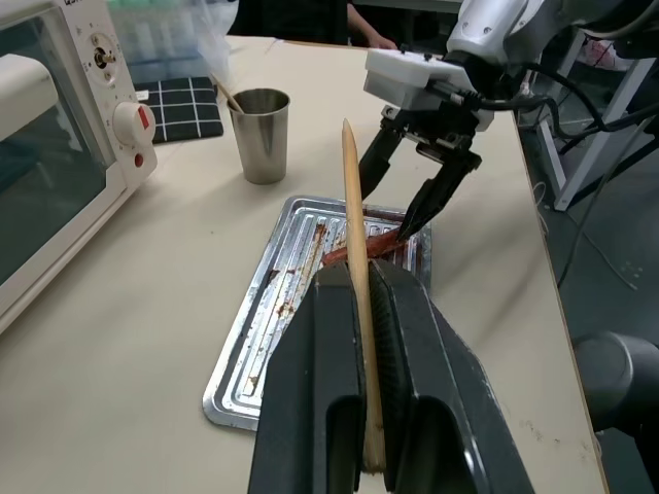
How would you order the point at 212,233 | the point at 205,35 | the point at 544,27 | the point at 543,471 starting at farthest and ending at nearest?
1. the point at 205,35
2. the point at 212,233
3. the point at 544,27
4. the point at 543,471

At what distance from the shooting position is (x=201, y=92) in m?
0.543

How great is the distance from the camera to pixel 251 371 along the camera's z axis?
0.888 feet

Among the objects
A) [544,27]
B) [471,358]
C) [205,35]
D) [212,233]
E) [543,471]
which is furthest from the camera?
[205,35]

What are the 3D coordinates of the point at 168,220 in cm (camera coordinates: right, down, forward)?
(-15.1, -2.6, 38.8)

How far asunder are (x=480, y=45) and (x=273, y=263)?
0.227 metres

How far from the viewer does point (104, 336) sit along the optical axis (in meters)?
0.292

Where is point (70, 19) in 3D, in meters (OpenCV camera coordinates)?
(-0.179, -0.161, 0.281)

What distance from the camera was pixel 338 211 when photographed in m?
0.393

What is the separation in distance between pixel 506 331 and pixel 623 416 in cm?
20.1

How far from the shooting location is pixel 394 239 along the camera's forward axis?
34.5 centimetres

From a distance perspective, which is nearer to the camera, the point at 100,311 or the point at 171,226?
the point at 100,311

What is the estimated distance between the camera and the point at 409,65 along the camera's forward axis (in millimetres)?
256

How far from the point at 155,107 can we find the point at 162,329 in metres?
0.333

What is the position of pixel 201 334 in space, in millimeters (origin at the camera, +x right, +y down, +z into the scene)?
(-91, 63, 293)

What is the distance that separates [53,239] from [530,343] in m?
0.353

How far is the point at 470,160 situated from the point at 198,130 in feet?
1.085

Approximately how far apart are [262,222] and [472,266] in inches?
7.66

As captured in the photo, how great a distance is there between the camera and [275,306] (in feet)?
1.018

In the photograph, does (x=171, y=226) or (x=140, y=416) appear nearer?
(x=140, y=416)

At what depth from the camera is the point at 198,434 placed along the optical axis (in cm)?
24.2

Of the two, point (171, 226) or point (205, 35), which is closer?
point (171, 226)

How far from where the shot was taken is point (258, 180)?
42.9 cm
